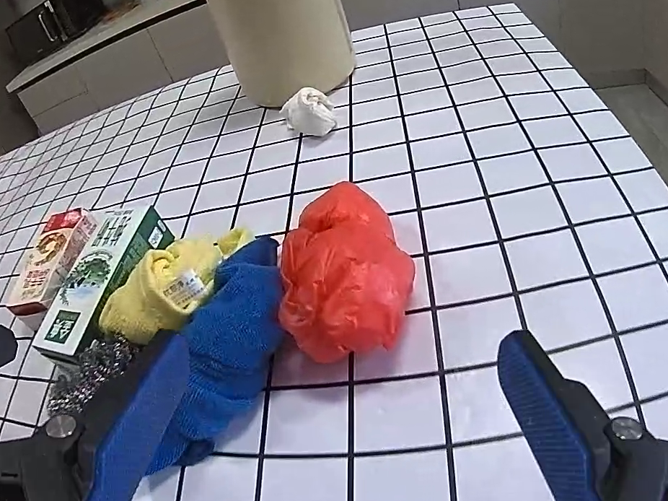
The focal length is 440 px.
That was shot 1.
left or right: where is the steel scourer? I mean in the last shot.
left

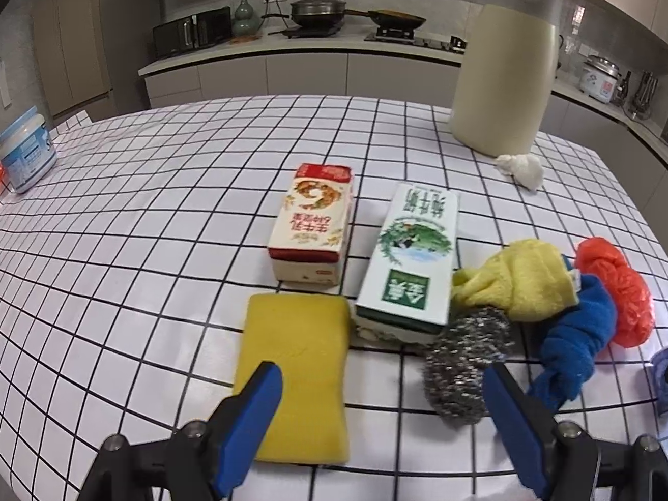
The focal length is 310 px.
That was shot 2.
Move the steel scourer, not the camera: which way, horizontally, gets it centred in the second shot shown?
left

